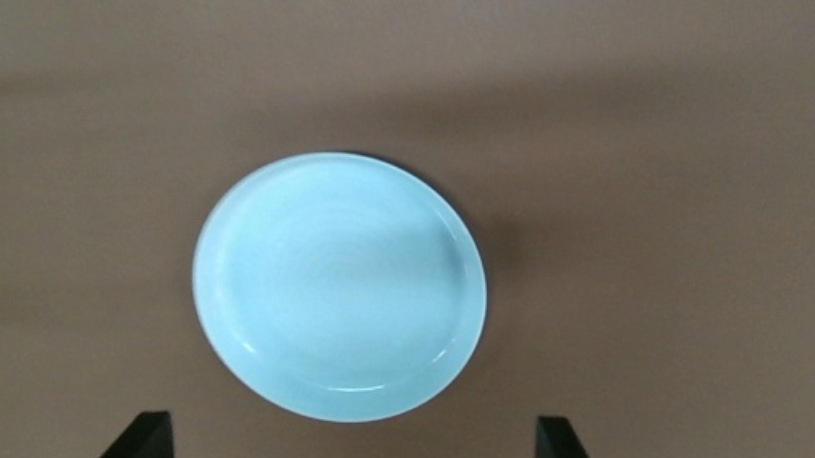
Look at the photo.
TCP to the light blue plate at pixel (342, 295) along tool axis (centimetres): 24.4
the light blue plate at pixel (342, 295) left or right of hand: left
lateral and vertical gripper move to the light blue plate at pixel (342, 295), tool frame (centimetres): 2.6 to the left, then 2.8 down
